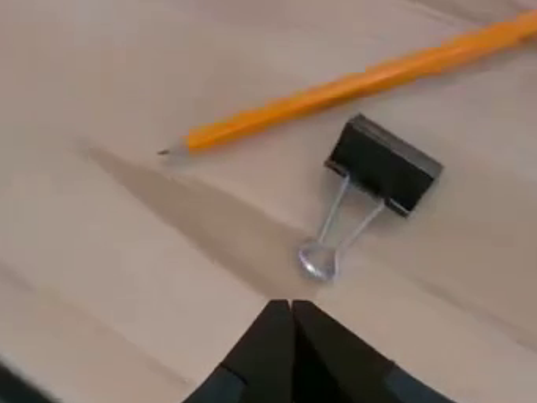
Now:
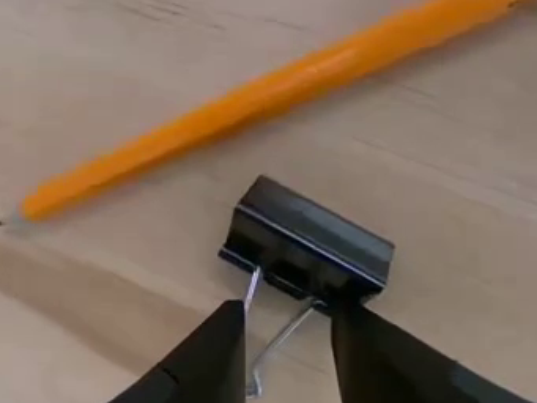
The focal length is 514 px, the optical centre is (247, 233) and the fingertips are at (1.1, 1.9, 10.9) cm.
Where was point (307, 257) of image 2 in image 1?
[382, 172]
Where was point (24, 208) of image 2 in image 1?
[187, 141]
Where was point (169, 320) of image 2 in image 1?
[269, 236]
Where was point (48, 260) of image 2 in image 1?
[189, 185]
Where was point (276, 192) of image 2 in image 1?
[368, 125]
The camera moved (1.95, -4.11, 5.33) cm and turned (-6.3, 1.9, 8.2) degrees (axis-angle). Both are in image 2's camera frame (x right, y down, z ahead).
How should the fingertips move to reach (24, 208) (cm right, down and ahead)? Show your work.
Match in image 1: (187, 141)
Lens distortion: small
With the camera's turn undone = (187, 141) rotated by (6.3, -1.9, -8.2) degrees = (151, 92)
Shift in x = 151 - 24 = 127 px
Pixels from centre = 151 - 247 = -96 px
Depth = (focal length * move right - pixels from centre * move ahead) / shift = (514 * 1.95 - (-96) * 5.33) / 127 = (1002.3 - (-511.68)) / 127 = 1513.98 / 127 = 11.9 cm
Right of the camera = (x - centre x) * depth / focal length = (24 - 247) * 11.9 / 514 = -5.2 cm
Down from the camera = (y - centre y) * depth / focal length = (208 - 233) * 11.9 / 514 = -0.6 cm
Offset = (right, down, depth) - fingertips = (-5.2, -0.6, 11.9) - (1.1, 1.9, 10.9) = (-6.3, -2.5, 1.0) cm
Between the fingers? no
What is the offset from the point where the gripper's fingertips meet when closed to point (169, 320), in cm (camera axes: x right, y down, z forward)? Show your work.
Match in image 1: (269, 236)
Lens distortion: small
With the camera's turn undone = (269, 236) rotated by (6.3, -1.9, -8.2) degrees = (248, 178)
Shift in y = 178 - 320 = -142 px
Pixels from centre = 178 - 233 = -55 px
Depth = (focal length * move down - pixels from centre * move ahead) / shift = (514 * (-4.11) - (-55) * 5.33) / (-142) = (-2112.54 - (-293.15)) / (-142) = -1819.39 / (-142) = 12.8 cm
Right of the camera = (x - centre x) * depth / focal length = (169 - 247) * 12.8 / 514 = -1.9 cm
Down from the camera = (y - centre y) * depth / focal length = (320 - 233) * 12.8 / 514 = 2.2 cm
Offset = (right, down, depth) - fingertips = (-1.9, 2.2, 12.8) - (1.1, 1.9, 10.9) = (-3.0, 0.3, 1.9) cm
Between the fingers? no
